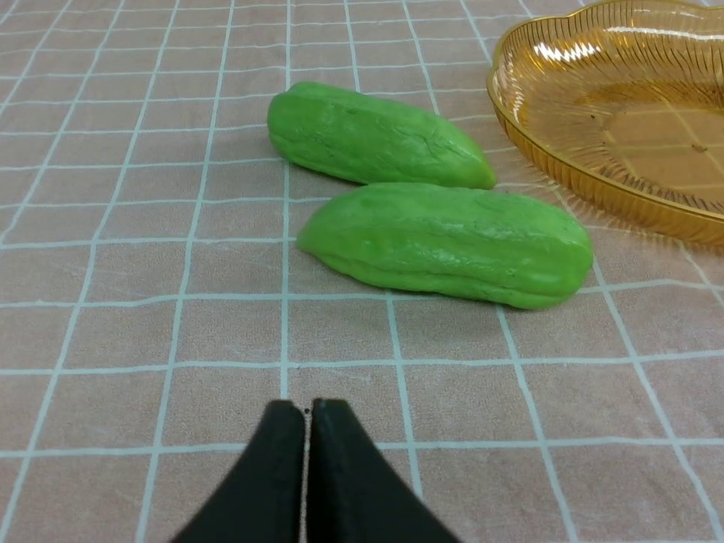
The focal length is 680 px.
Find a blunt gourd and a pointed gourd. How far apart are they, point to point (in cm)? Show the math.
Blunt gourd: pixel (446, 246), depth ≈ 28.0 cm
Pointed gourd: pixel (374, 136), depth ≈ 34.0 cm
Difference across the image ≈ 6.2 cm
Depth difference = 34.0 - 28.0 = 6.0 cm
Distance = √(difference across the image² + depth difference²) = √(6.2² + 6.0²) = 8.6 cm
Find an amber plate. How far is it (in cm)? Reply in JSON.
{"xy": [672, 142], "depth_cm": 39.4}
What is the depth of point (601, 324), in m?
0.290
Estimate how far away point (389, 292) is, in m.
0.308
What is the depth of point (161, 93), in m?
0.461
